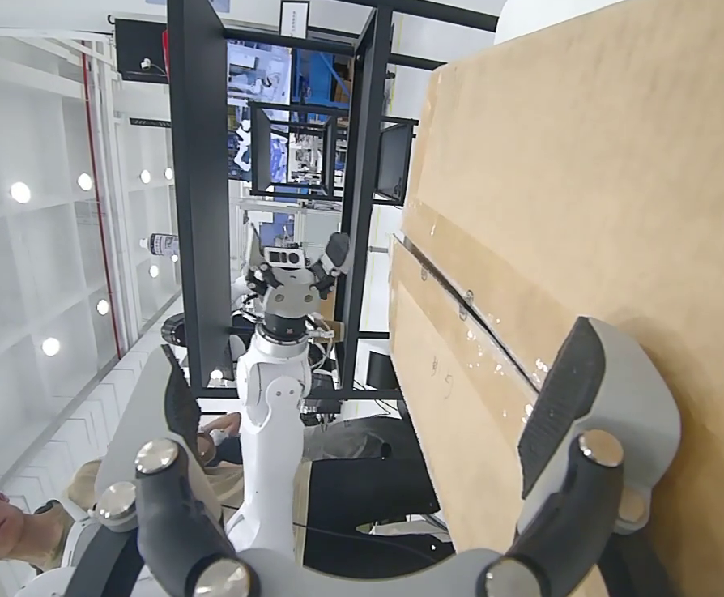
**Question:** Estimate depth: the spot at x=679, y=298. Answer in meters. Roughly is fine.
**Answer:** 0.09

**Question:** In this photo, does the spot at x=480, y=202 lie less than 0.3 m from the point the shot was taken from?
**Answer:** Yep.

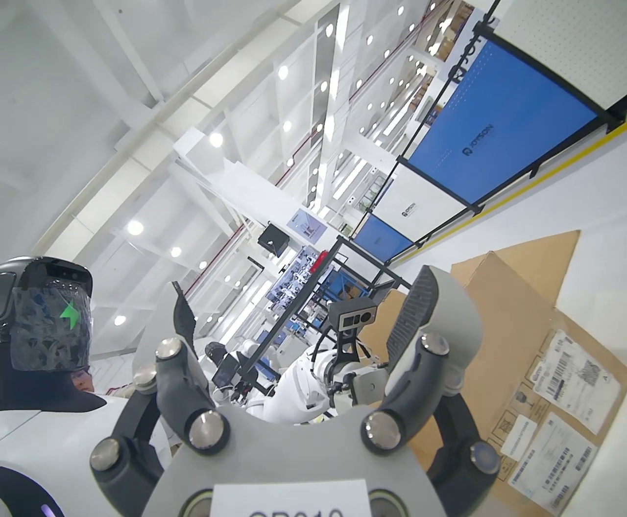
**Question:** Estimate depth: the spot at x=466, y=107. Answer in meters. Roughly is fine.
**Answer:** 1.96

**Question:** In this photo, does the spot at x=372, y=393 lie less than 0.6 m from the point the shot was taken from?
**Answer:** Yep.

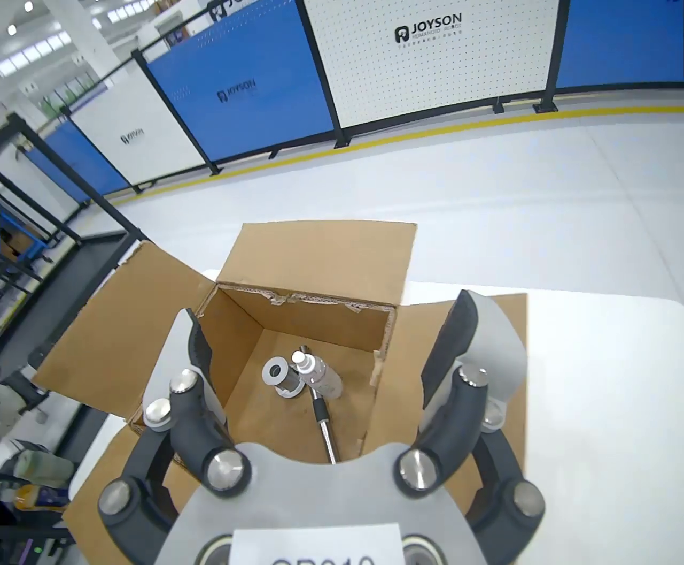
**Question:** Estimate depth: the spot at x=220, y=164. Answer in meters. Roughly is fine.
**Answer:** 2.65

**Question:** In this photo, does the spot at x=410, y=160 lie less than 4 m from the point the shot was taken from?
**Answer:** Yep.

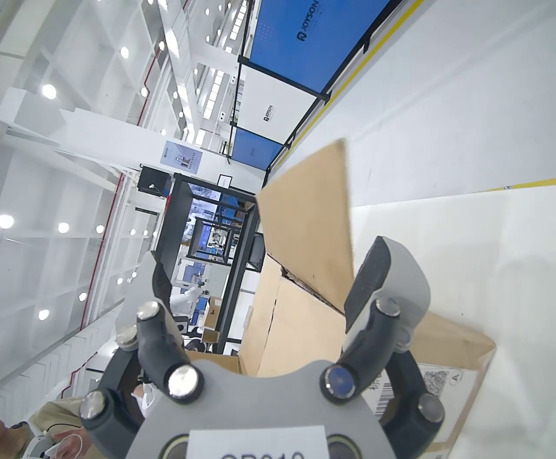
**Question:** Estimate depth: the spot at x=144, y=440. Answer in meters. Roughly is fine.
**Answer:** 0.05

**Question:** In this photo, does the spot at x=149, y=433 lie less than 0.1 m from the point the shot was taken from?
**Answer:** Yep.

